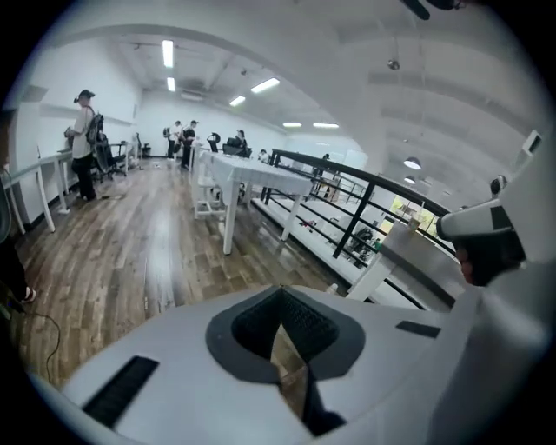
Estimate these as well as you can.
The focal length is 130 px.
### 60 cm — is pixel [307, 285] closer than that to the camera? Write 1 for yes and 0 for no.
0

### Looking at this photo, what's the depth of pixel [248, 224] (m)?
1.678 m

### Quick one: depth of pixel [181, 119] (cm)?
361.2 cm

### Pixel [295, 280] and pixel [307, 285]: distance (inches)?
4.2 in

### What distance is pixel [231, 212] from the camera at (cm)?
93.4 cm

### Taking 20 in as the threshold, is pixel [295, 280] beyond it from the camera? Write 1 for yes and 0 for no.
1

